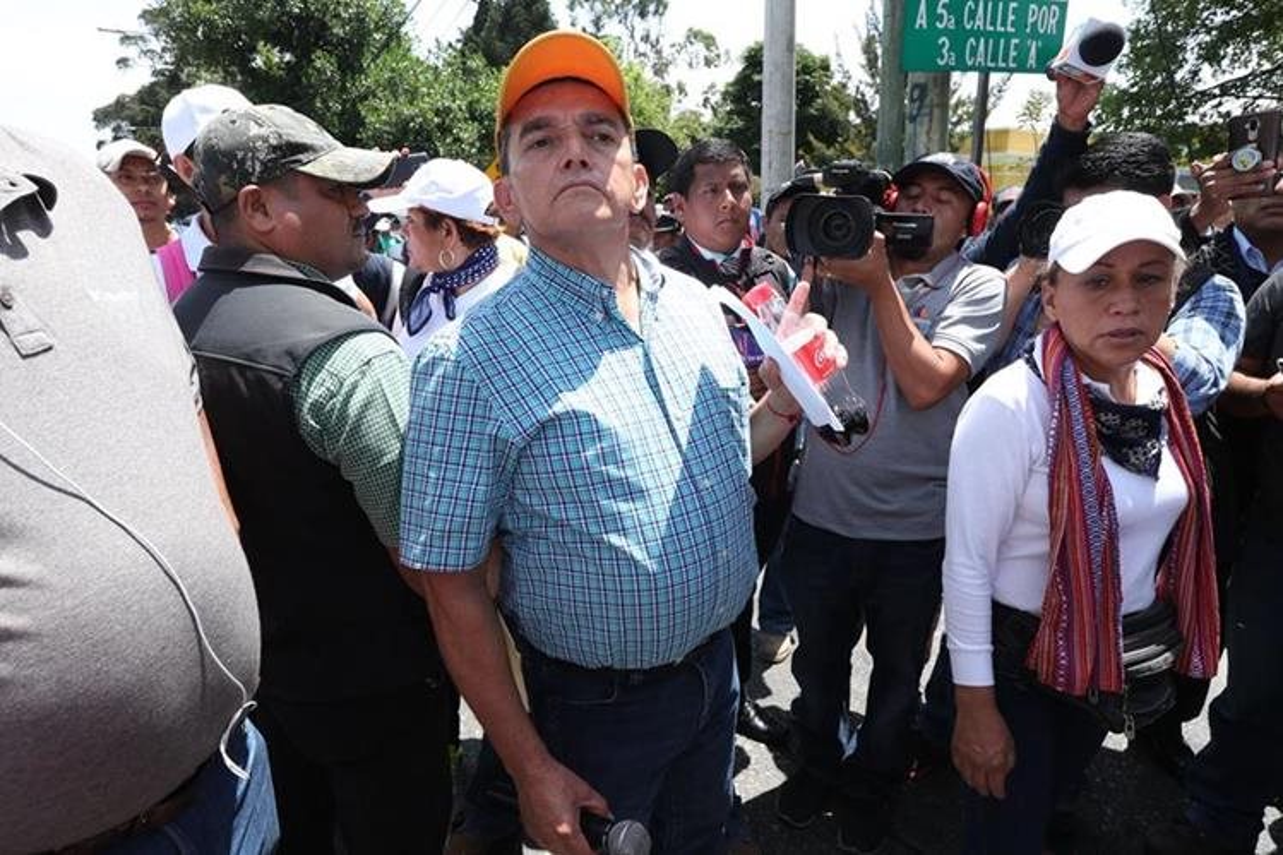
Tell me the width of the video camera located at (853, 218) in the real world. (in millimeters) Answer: 173mm
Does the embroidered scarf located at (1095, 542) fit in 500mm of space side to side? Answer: yes
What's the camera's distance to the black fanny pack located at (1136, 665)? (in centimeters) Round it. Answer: 164cm
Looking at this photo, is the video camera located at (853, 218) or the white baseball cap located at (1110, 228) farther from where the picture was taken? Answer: the video camera
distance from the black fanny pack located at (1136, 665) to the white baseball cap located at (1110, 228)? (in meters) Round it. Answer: 0.69m
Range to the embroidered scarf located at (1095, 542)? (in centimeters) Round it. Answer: 157cm
